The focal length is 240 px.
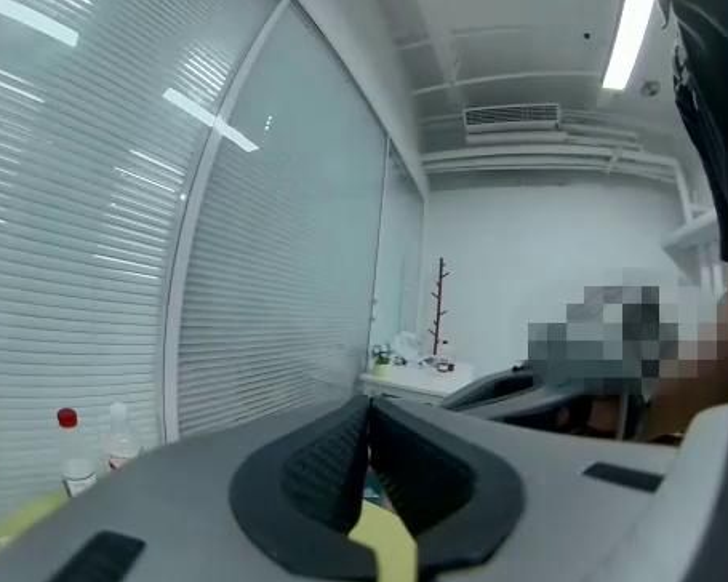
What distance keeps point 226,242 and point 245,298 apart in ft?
0.57

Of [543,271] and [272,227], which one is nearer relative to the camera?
[272,227]

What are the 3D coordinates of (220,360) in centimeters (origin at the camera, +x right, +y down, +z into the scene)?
(-40.1, 19.8, 60.7)

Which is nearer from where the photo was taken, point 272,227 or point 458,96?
point 272,227

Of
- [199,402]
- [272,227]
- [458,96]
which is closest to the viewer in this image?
[199,402]

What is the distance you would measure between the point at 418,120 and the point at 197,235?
2478mm

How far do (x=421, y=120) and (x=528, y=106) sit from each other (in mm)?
1097

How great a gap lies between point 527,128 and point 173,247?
2.68 m

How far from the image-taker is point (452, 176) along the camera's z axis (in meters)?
2.52

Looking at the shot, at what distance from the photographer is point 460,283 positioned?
2.37 meters

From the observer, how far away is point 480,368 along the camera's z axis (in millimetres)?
2219

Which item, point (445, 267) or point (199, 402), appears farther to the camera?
point (445, 267)

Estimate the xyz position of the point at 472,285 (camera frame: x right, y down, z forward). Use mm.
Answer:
(1101, -50, 2317)

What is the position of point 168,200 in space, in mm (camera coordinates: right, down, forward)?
(-455, -206, 449)

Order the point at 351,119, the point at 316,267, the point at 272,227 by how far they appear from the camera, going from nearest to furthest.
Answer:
the point at 272,227, the point at 316,267, the point at 351,119

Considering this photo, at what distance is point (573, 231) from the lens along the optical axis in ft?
6.35

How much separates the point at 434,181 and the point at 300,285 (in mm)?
2372

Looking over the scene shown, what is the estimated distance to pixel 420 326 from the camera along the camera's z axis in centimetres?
247.6

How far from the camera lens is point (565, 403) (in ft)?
0.38

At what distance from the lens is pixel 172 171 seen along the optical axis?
44.0 cm

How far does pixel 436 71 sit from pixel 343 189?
6.400 feet

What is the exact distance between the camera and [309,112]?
82.0cm

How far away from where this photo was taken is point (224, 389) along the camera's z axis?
621mm
